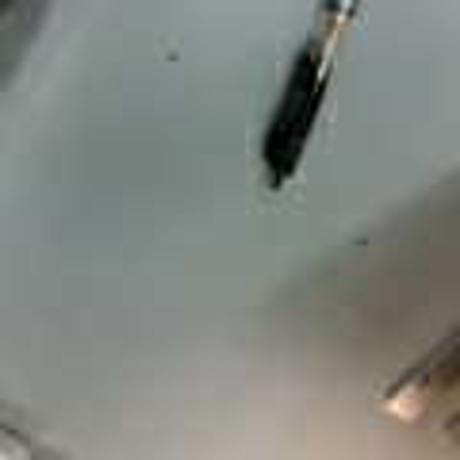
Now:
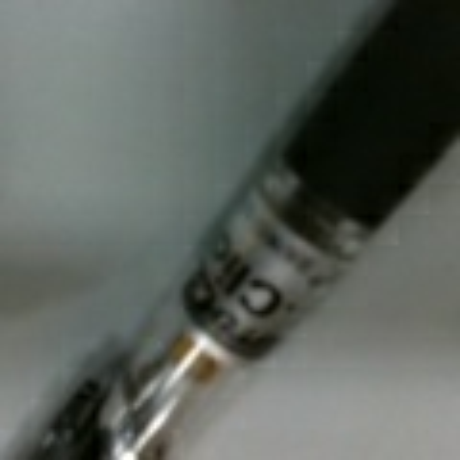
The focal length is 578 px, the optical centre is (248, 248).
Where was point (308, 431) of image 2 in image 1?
[370, 58]
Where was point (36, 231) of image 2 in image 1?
[277, 12]
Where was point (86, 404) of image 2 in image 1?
[303, 61]
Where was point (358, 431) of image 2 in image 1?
[385, 52]
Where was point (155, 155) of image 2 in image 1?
out of view
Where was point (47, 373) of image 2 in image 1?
[286, 63]
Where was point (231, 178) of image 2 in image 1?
out of view
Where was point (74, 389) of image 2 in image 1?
[296, 64]
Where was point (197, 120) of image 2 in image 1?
out of view
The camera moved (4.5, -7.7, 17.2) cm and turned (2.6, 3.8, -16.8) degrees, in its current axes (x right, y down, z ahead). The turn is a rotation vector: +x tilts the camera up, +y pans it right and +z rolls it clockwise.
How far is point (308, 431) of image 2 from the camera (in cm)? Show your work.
Match in image 1: (370, 58)
Lens distortion: small
Without the rotation = (370, 58) rotated by (-2.6, -3.8, 16.8) degrees = (374, 125)
Disparity in y = 125 − 431 = -306 px
Pixels from centre = 125 − 248 = -123 px
Depth = (focal length × move down − pixels from centre × move ahead) ÷ disparity = (578 × (-7.7) − (-123) × 17.2) ÷ (-306) = (-4450.6 − (-2115.6)) ÷ (-306) = -2335 ÷ (-306) = 7.6 cm
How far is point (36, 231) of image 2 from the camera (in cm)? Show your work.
Match in image 1: (277, 12)
Lens distortion: small
Without the rotation = (277, 12) rotated by (-2.6, -3.8, 16.8) degrees = (301, 55)
Disparity in x = 301 − 36 = 265 px
Pixels from centre = 301 − 248 = 53 px
Depth = (focal length × move right − pixels from centre × move ahead) ÷ disparity = (578 × 4.5 − 53 × 17.2) ÷ 265 = (2601 − 911.6) ÷ 265 = 1689.4 ÷ 265 = 6.4 cm
